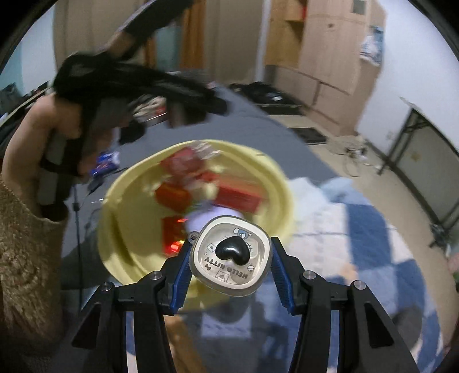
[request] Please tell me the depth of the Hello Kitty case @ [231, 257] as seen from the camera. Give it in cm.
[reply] 8.8 centimeters, roughly.
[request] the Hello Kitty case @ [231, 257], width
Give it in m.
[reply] 0.044 meters
